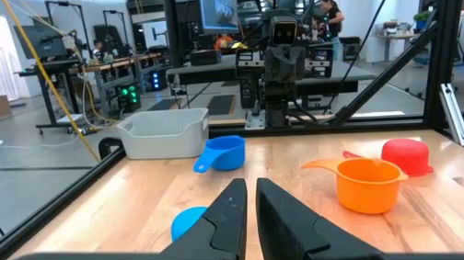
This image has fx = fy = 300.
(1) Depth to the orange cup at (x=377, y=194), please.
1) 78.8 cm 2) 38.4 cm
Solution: 2)
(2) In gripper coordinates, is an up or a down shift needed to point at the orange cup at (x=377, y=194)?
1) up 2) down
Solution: 2)
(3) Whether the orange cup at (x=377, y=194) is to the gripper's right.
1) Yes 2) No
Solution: 1)
